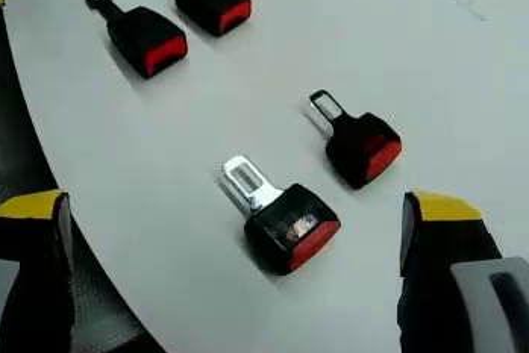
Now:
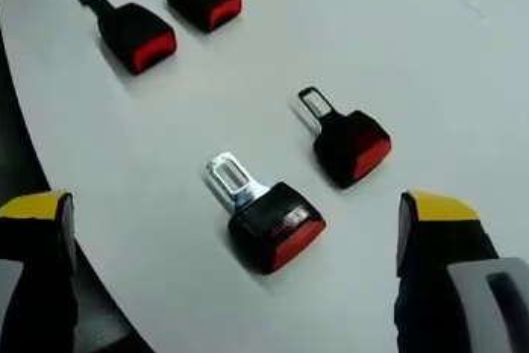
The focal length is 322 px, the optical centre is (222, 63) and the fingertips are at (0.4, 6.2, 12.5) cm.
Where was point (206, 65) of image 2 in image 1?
[217, 69]
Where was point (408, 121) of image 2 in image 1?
[417, 123]
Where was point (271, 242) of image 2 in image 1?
[287, 244]
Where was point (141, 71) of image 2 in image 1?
[152, 75]
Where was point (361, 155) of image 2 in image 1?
[373, 156]
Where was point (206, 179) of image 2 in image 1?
[221, 182]
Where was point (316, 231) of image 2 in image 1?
[331, 231]
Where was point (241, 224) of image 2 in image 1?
[258, 226]
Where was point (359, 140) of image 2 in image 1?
[371, 141]
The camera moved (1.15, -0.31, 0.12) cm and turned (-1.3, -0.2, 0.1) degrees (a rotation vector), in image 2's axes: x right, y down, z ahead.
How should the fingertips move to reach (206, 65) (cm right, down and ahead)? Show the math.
In image 1: (217, 69)
Lens distortion: small
Corrected for the turn = (217, 69) rotated by (1.3, 0.2, -0.1) degrees = (218, 62)
Parallax in x = 218 - 206 = 12 px
Pixels from centre = 218 - 222 = -4 px
Depth = (focal length · move right - pixels from centre · move ahead) / parallax = (322 · 1.15 - (-4) · 0.12) / 12 = (370.3 - (-0.48)) / 12 = 370.78 / 12 = 30.9 cm
Right of the camera = (x - centre x) · depth / focal length = (206 - 222) · 30.9 / 322 = -1.5 cm
Down from the camera = (y - centre y) · depth / focal length = (65 - 63) · 30.9 / 322 = 0.2 cm
From the fingertips = (right, down, depth) - fingertips = (-1.5, 0.2, 30.9) - (0.4, 6.2, 12.5) = (-1.9, -6.0, 18.4) cm
Would the fingertips close on that exact spot? no
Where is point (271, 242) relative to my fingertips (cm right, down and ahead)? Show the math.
In image 1: (287, 244)
Lens distortion: too large to triangulate
Estimated depth ≈ 17.5 cm
Right of the camera ≈ 3.0 cm
Down from the camera ≈ 11.1 cm
From the fingertips = (right, down, depth) - fingertips = (3.0, 11.1, 17.5) - (0.4, 6.2, 12.5) = (2.6, 4.9, 5.0) cm
Would the fingertips close on that exact spot? no
